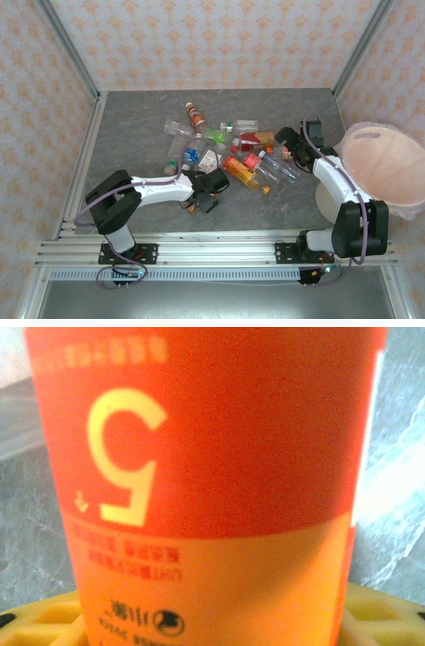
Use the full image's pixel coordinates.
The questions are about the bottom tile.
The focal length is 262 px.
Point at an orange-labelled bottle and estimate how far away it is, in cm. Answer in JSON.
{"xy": [212, 459], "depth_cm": 3.7}
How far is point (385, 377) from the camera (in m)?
0.076
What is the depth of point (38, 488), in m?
0.107
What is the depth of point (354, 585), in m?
0.076
